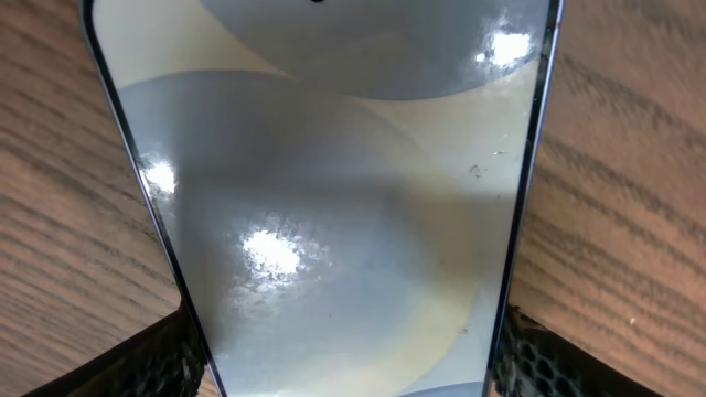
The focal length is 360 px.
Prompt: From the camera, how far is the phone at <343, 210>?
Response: The scene depth at the phone at <343, 210> is 0.076 meters.

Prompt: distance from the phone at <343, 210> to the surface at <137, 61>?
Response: The surface at <137, 61> lies at a distance from the phone at <343, 210> of about 0.047 meters.

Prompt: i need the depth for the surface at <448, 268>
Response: The scene depth at the surface at <448, 268> is 0.083 meters.

